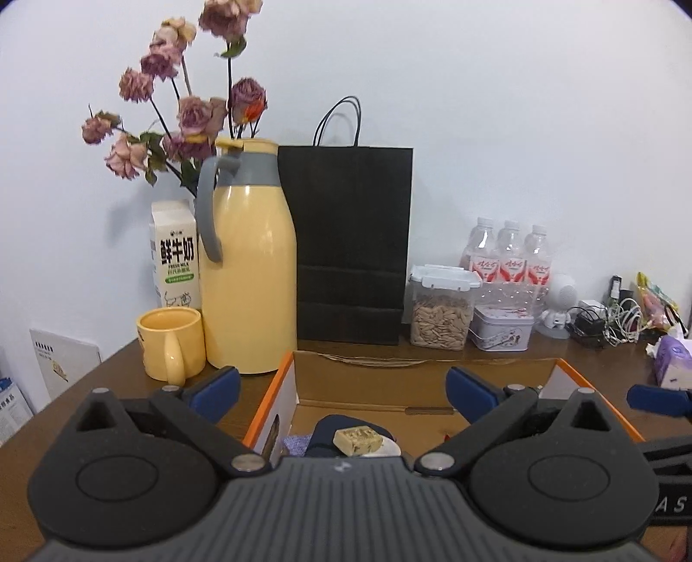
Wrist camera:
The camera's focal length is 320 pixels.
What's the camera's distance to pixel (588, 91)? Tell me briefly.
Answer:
I'd estimate 19.3 inches.
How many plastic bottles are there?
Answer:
There are three plastic bottles.
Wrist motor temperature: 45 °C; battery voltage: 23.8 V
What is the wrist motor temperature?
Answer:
The wrist motor temperature is 45 °C.
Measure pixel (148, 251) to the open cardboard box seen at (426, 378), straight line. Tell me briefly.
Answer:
About 25.8 inches.
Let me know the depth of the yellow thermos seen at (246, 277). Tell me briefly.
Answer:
The yellow thermos seen at (246, 277) sits about 15.4 inches away.
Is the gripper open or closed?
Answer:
The gripper is open.
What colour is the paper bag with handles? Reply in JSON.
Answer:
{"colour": "black"}
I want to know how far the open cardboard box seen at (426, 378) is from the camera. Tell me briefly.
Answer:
Roughly 13.6 inches from the viewpoint.
